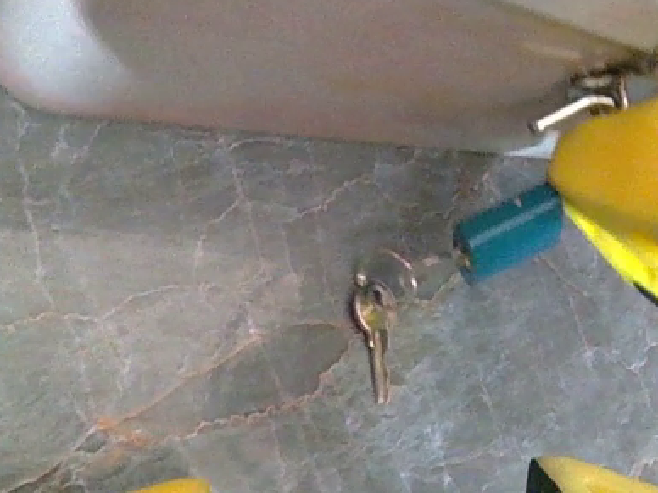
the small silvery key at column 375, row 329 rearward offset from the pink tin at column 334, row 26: 2.1 inches.
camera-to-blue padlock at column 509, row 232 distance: 6.2 inches.
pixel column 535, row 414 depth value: 7.6 inches.
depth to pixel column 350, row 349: 6.4 inches.
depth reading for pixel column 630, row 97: 6.1 inches.
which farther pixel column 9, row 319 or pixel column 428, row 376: Pixel column 428, row 376.
